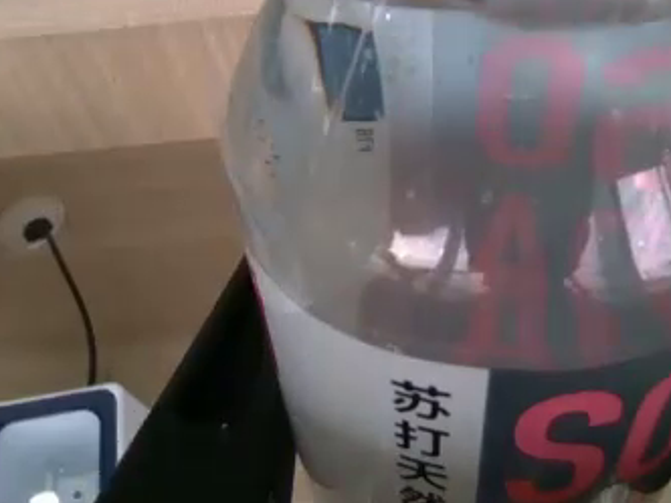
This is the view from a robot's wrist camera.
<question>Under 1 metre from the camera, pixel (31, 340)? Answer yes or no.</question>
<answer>Yes.</answer>
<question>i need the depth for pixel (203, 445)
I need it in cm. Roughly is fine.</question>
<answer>8 centimetres from the camera.</answer>
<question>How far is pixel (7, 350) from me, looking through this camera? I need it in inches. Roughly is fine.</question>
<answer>21 inches from the camera.</answer>
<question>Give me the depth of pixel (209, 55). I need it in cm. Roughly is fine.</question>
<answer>Close to 55 centimetres.</answer>
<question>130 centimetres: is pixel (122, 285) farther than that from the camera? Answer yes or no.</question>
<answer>No.</answer>
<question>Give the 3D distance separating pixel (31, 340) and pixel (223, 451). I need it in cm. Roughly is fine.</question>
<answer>Close to 51 centimetres.</answer>
